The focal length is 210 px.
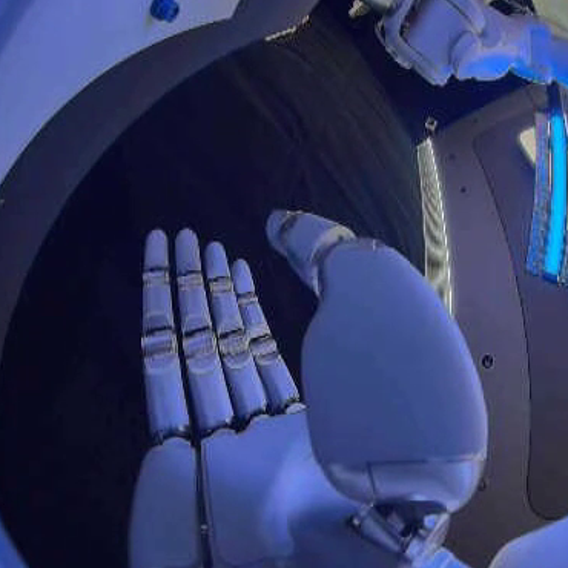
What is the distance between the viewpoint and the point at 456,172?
1649 millimetres

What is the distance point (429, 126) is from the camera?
79.54 inches

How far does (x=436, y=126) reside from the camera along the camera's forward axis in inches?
77.77

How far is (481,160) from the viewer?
1.394 meters

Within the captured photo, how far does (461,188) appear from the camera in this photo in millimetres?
1565
